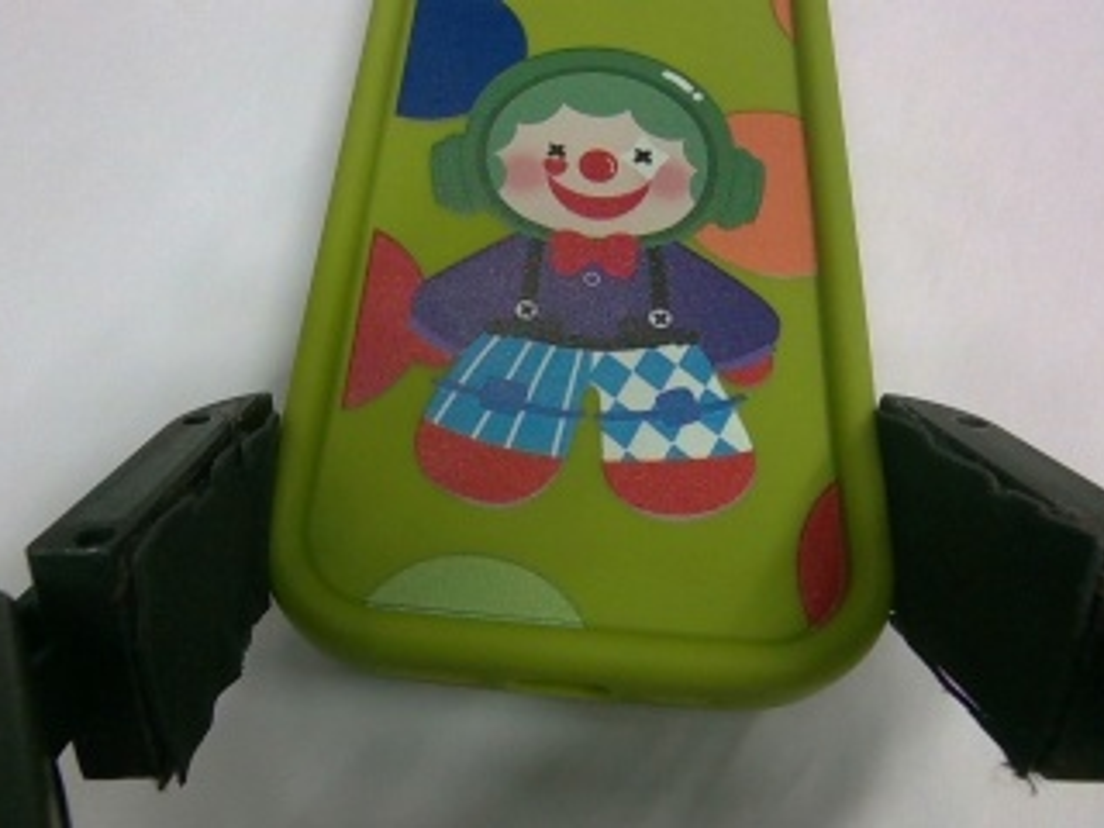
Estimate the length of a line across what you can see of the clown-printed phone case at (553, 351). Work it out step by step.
Physical span: about 6.9 cm
Opposite edges: (301, 351), (864, 351)
Span in pixels = 864 - 301 = 563 px
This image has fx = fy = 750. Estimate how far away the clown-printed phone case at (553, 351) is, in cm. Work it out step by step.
Distance = focal length * physical span / span in pixels = 750 * 6.9 / 563 = 9.2 cm
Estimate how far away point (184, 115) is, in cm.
13.7
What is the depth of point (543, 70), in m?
0.11
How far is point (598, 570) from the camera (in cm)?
8.3
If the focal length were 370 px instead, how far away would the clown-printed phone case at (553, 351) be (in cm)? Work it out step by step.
Distance = focal length * physical span / span in pixels = 370 * 6.9 / 563 = 4.5 cm
